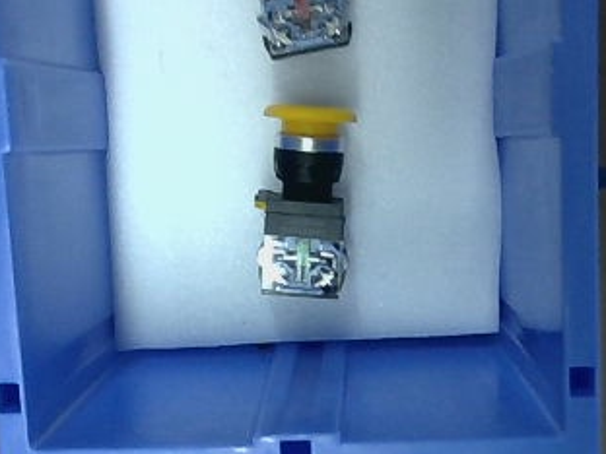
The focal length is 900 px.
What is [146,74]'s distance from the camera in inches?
15.41

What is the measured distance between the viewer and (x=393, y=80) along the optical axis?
1.267 ft

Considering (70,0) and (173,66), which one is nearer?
(70,0)

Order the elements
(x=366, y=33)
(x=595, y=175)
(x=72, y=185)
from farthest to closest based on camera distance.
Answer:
(x=366, y=33) → (x=72, y=185) → (x=595, y=175)

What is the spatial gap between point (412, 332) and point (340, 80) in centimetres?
11.5

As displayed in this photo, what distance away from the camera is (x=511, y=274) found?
36.5 centimetres

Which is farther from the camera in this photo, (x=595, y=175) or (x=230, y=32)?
(x=230, y=32)

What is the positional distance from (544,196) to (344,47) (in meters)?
0.122

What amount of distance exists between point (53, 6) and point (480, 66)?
0.571 feet

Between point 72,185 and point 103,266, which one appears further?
point 103,266

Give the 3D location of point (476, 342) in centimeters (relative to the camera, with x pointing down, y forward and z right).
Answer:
(5.1, 39.1, 7.6)

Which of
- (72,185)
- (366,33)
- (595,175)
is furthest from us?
(366,33)

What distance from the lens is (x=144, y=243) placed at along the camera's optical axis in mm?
399

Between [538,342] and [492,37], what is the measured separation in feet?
0.449

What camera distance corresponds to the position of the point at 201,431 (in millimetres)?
314

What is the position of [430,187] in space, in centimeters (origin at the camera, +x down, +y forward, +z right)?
(-1.7, 39.0, 5.5)

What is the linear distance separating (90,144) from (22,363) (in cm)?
10.7

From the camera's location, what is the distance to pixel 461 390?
1.106ft

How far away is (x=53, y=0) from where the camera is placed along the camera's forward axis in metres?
0.342

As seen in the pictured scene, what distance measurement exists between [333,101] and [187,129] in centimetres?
6.4

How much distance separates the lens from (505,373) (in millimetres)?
353

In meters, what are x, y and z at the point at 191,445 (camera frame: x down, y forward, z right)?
(0.073, 0.301, -0.037)

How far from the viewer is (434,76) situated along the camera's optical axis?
1.262 feet
